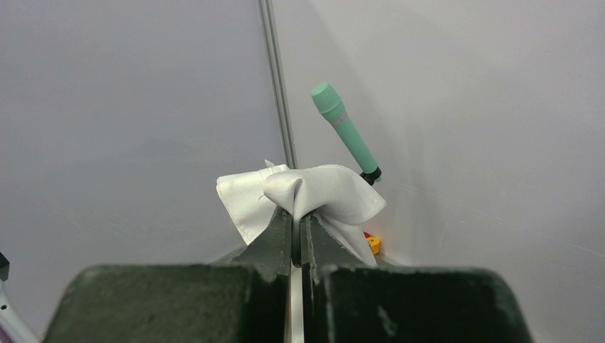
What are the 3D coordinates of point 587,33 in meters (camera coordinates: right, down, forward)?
(0.381, -0.184, 0.408)

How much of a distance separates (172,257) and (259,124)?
1.627 ft

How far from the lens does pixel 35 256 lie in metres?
0.737

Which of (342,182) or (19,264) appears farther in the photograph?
(19,264)

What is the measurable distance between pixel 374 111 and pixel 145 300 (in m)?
0.751

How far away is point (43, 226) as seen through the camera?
731 millimetres

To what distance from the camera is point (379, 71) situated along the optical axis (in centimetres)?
69.2

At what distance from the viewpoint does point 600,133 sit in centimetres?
43.0

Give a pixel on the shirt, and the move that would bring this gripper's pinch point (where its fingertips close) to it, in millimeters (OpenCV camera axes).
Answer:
(324, 189), offset (12, -10, -17)

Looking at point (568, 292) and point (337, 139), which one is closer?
point (568, 292)

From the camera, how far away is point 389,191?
0.795 m

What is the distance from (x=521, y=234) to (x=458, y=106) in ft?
0.862

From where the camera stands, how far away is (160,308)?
0.103 ft

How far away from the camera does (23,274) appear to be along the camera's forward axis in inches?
28.88

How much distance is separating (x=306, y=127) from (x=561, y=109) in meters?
0.650

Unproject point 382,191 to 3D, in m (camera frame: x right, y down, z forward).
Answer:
(0.216, 0.049, 0.815)

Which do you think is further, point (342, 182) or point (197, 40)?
point (197, 40)

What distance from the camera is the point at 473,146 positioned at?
58.0cm
